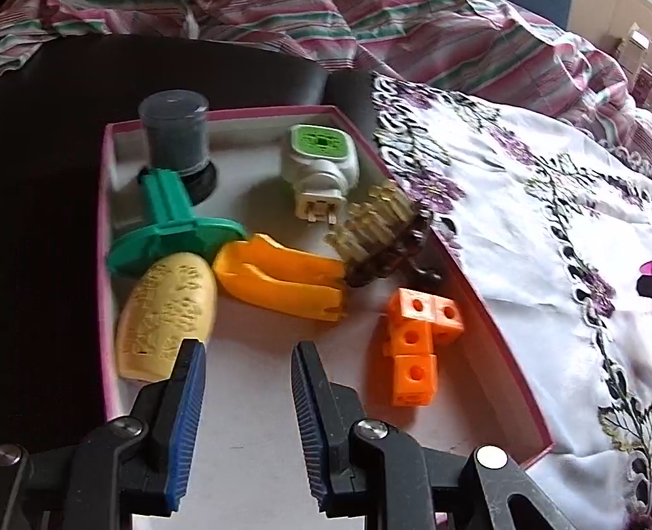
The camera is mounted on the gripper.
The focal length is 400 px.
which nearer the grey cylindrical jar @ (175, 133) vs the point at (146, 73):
grey cylindrical jar @ (175, 133)
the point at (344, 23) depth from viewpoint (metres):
0.63
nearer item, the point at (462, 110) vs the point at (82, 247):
point at (82, 247)
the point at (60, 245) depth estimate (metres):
0.22
